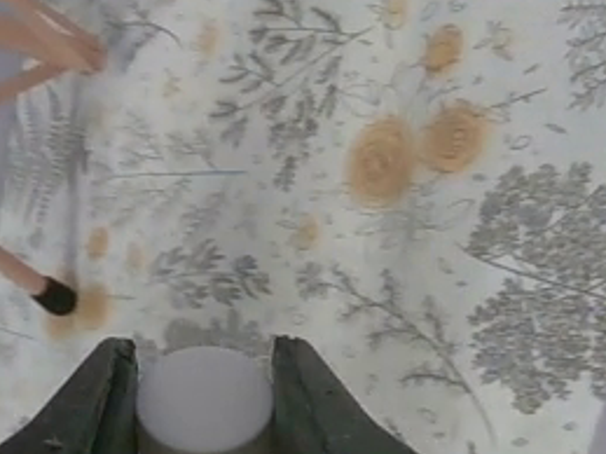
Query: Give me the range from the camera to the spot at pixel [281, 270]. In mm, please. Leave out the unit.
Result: 482
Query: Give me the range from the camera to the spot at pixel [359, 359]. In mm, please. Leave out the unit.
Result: 437
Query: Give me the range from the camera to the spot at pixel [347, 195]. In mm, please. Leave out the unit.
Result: 455
